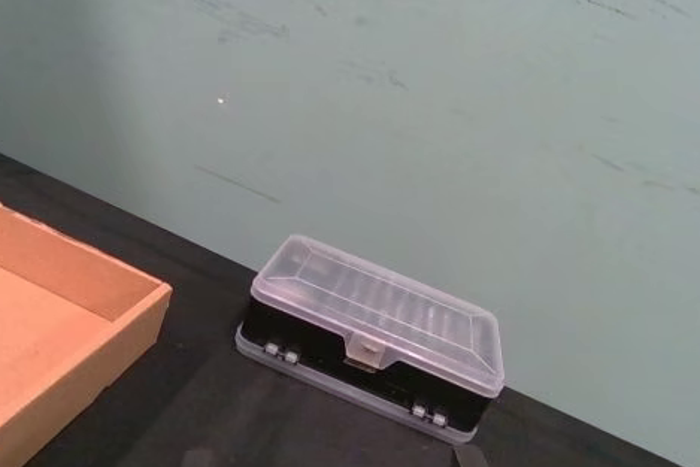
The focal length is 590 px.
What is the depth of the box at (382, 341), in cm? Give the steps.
Actual size ≈ 15.0 cm
Edges: (252, 287), (500, 390)
Size in the image = √((500 - 252)² + (390 - 287)²) = 269 px
Depth = focal length × actual size / size in the image = 590 × 15.0 / 269 = 32.9 cm
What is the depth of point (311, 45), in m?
0.64
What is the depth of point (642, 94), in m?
0.55
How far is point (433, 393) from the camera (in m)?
0.33
